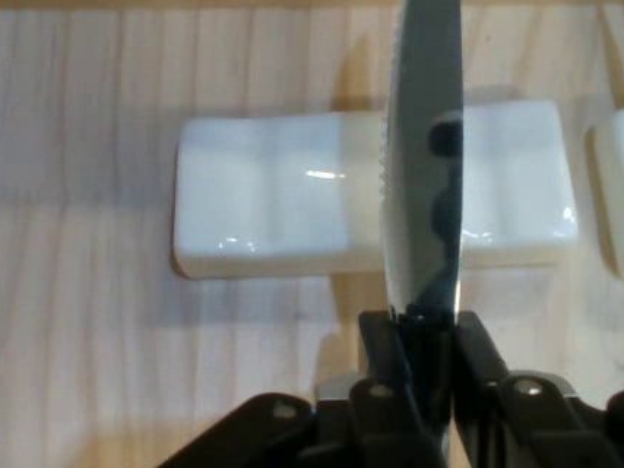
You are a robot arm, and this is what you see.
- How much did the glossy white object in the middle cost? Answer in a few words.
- Can't tell from the photo.
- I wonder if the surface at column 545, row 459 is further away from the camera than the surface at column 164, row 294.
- No.
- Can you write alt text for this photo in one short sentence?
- A black robot gripper holds a serrated knife over a glossy white block on a pale wooden surface.
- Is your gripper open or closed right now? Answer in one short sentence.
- It is closed around the knife.
